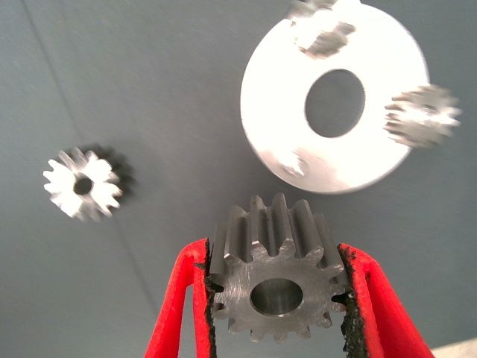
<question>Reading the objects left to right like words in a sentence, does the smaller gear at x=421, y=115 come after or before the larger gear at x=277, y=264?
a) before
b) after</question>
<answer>b</answer>
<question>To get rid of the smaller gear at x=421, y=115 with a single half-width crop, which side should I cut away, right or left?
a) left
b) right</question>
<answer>b</answer>
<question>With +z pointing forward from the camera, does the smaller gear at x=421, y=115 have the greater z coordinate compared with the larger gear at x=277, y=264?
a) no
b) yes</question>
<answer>b</answer>
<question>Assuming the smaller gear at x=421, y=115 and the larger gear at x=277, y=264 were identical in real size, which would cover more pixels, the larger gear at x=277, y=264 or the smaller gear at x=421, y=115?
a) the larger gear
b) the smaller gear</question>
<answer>a</answer>
